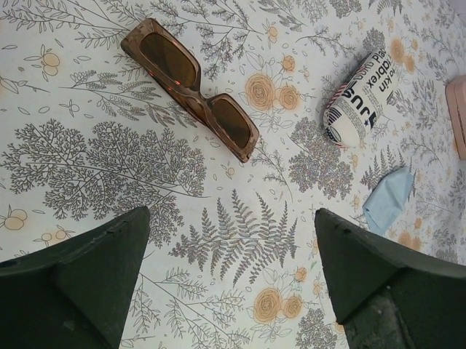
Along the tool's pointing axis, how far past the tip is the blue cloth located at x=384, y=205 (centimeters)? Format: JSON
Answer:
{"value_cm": 16.5}
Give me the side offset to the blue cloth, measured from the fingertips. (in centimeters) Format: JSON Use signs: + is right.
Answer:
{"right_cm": 22.9}
